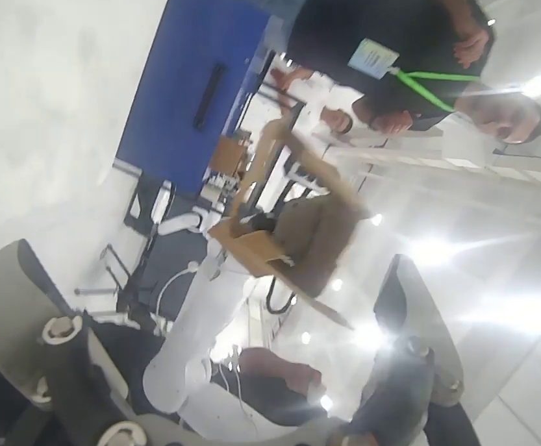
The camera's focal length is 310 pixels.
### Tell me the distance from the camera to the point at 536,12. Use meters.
Roughly 4.47 meters.

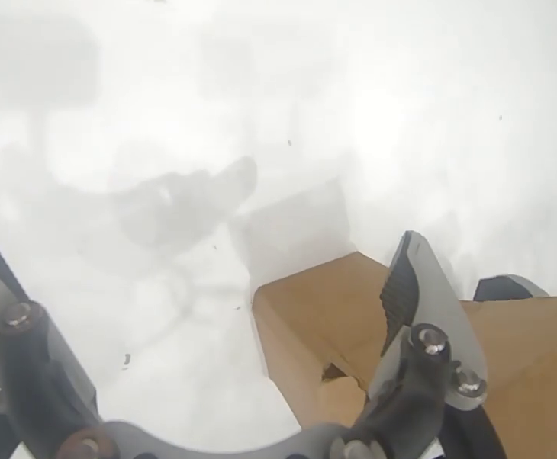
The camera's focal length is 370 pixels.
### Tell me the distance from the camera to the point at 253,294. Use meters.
Roughly 0.24 meters.

